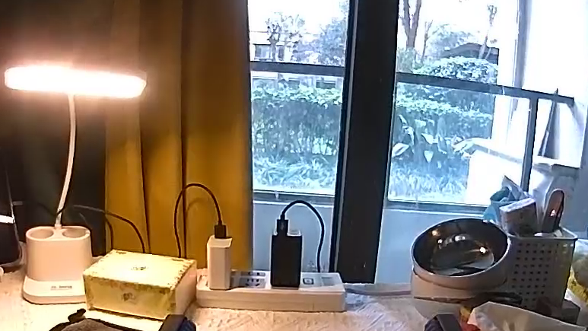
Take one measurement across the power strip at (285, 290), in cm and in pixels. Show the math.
Physical size ≈ 18.6 cm
Edges: (196, 288), (345, 292)
Apparent size = √((345 − 196)² + (292 − 288)²) = 149 px
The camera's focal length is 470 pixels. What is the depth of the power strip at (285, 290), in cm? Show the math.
Distance from the camera = focal length × physical size ÷ apparent size = 470 × 18.6 ÷ 149 = 58.7 cm
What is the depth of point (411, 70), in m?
2.149
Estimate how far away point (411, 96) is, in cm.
223.0
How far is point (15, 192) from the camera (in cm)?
61.4
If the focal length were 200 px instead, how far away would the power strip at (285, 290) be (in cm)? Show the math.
Distance from the camera = focal length × physical size ÷ apparent size = 200 × 18.6 ÷ 149 = 25.0 cm
